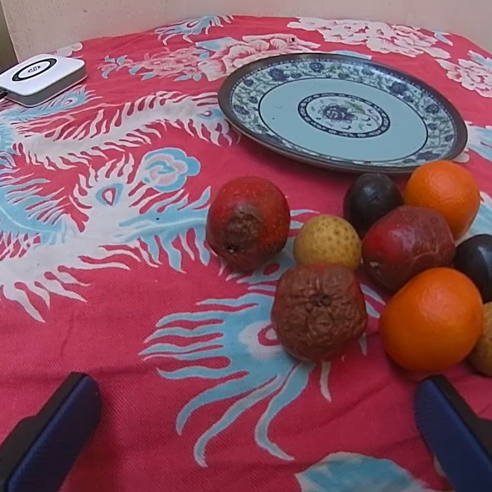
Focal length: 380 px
To fit around the wrinkled brown fruit at (319, 306), the fingers should spread 2.7 cm.
Seen from the camera, the small yellow fruit at (325, 240) lies at a depth of 12.6 cm.
Out of the blue patterned plate and the wrinkled brown fruit at (319, 306), the one further from the camera is the blue patterned plate.
